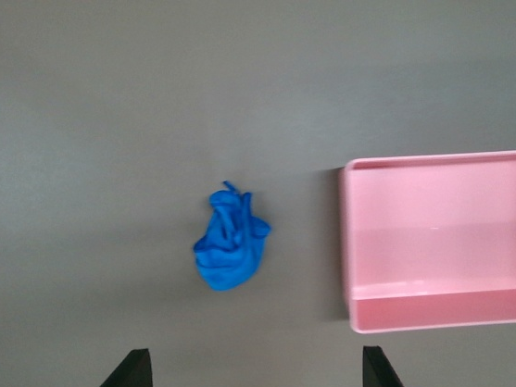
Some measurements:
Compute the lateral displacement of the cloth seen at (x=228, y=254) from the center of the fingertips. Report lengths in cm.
left by 6.5cm
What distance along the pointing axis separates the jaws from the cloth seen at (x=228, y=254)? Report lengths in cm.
37.4cm
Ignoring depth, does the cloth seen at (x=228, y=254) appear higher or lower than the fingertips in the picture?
higher
